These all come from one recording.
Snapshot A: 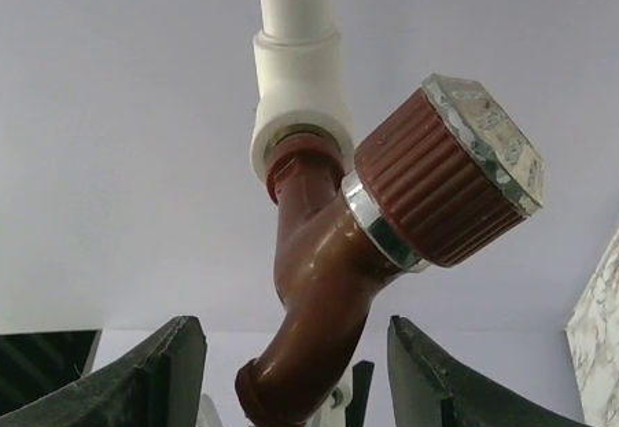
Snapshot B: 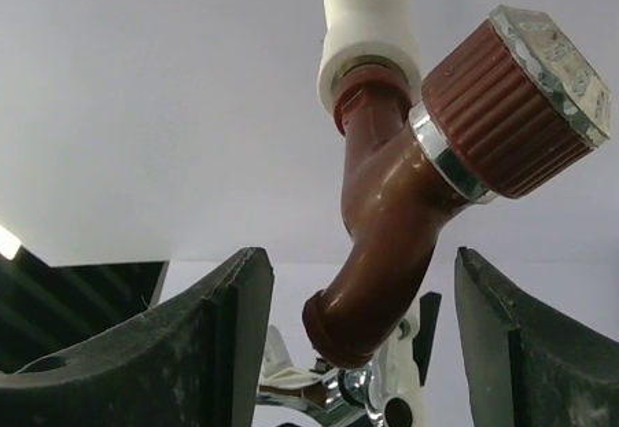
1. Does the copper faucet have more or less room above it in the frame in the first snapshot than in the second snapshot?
More
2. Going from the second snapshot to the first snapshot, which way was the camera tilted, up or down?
Up
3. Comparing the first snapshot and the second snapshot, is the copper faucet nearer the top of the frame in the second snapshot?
Yes
